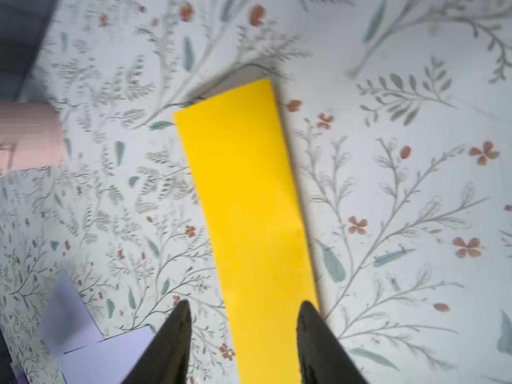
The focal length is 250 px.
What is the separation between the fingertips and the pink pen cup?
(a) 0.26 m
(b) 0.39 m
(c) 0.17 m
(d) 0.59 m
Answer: (b) 0.39 m
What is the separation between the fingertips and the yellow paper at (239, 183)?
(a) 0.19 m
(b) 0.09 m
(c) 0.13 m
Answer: (c) 0.13 m
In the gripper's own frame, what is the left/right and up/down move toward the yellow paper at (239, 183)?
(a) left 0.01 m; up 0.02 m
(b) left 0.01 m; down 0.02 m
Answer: (b) left 0.01 m; down 0.02 m
